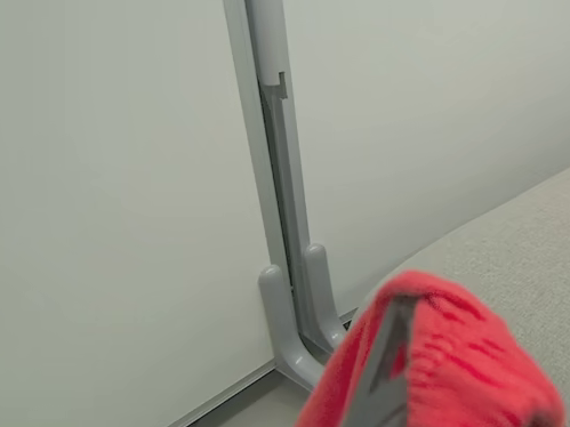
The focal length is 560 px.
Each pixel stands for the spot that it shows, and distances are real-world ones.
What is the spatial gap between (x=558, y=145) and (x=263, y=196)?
777 mm

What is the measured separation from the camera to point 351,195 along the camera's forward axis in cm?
87.1

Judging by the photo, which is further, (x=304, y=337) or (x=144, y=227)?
(x=304, y=337)

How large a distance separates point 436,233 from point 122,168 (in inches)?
23.00

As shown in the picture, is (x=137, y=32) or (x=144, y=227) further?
(x=144, y=227)

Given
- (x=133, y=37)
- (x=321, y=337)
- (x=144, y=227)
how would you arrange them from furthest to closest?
(x=321, y=337) > (x=144, y=227) > (x=133, y=37)

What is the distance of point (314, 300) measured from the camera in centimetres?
88.1

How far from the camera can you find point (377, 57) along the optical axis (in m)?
0.812

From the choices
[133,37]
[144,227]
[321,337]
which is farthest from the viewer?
[321,337]

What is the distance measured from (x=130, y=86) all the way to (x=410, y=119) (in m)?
0.428

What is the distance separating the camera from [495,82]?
98.5 centimetres

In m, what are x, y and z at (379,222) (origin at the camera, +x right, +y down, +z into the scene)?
(0.156, 0.013, 0.928)

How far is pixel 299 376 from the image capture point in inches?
33.47

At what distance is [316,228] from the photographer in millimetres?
856

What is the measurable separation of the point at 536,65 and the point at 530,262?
663 mm

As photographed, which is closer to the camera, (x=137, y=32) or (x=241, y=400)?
(x=137, y=32)

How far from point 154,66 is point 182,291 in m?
0.270

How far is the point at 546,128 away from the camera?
1.148 m

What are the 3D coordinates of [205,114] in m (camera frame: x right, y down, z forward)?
(-0.085, -0.111, 0.699)

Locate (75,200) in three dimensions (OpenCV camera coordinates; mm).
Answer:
(-204, -11, 645)

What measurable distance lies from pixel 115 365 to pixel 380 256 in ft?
1.454

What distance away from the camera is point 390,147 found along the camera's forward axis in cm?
88.8

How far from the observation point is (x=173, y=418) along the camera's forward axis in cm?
80.1
